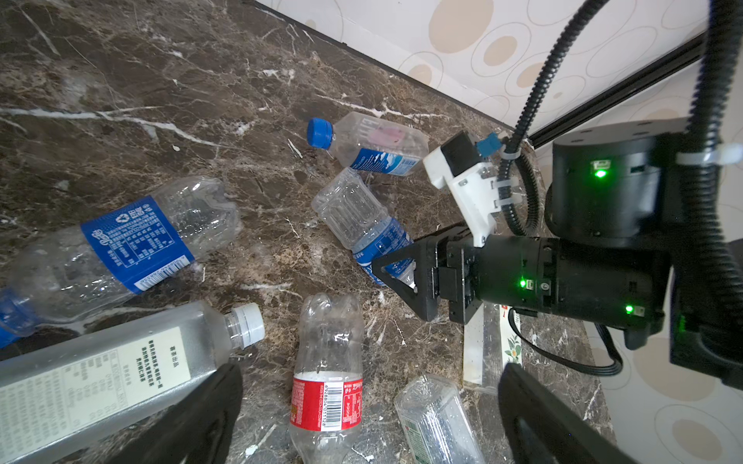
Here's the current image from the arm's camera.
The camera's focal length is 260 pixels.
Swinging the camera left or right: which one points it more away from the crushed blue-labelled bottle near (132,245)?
Right
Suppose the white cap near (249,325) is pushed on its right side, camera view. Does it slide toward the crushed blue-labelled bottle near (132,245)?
Yes
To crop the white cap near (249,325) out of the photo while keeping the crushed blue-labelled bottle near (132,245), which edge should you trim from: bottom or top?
Bottom
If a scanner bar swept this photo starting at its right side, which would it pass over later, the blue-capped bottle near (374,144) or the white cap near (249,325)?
The white cap
